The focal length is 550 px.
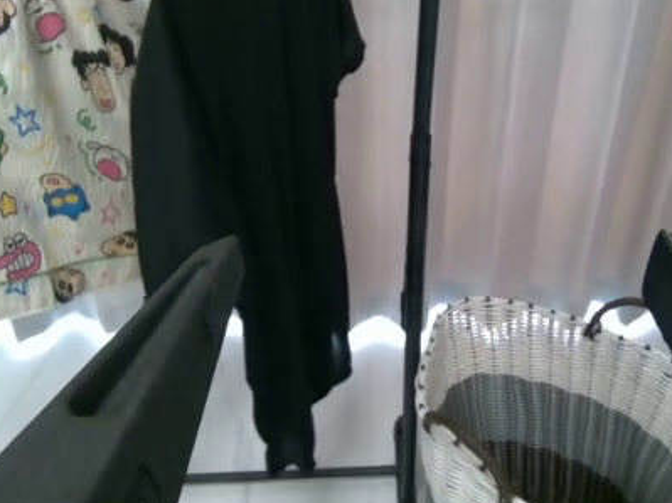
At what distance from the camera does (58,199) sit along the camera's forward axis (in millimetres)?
582

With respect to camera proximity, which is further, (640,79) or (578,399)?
(640,79)

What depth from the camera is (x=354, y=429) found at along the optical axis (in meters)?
1.205

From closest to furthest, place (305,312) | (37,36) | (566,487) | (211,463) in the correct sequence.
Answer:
(37,36)
(305,312)
(566,487)
(211,463)

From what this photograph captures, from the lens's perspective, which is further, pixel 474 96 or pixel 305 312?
pixel 474 96

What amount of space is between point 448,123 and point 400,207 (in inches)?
9.08

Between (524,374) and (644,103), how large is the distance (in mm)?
662

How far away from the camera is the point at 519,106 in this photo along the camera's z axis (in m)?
1.125

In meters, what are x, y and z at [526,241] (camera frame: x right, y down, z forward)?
(0.479, -0.026, 1.320)

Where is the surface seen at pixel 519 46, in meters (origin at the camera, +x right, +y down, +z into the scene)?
(0.368, -0.412, 1.055)

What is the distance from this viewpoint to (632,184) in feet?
3.975

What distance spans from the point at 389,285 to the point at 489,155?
41.9cm

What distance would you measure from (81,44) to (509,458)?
908 millimetres

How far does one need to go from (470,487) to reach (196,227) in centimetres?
41.5

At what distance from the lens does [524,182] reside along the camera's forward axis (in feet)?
4.028

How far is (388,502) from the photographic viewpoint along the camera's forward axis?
107.0cm

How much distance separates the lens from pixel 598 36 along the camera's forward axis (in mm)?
1032

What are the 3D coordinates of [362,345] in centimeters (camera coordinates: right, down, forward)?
(7.4, 24.5, 140.8)

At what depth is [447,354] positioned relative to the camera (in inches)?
34.25

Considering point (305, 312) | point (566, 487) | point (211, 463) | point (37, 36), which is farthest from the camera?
point (211, 463)

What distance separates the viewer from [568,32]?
1037 mm

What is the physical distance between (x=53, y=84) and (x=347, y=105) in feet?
2.237
